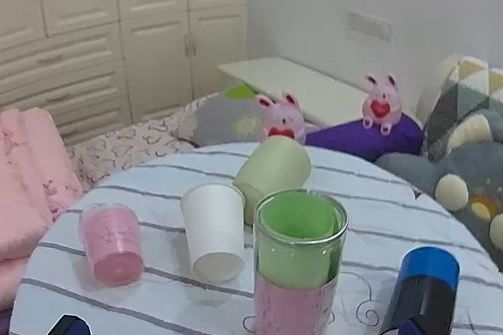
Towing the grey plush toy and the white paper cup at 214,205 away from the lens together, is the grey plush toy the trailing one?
no

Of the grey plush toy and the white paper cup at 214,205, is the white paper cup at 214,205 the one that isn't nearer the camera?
no

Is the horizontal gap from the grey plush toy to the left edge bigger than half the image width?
yes

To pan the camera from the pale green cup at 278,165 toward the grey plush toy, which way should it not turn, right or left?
left

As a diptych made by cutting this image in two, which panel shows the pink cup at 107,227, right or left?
left

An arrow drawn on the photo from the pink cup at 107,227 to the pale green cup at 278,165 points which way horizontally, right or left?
right

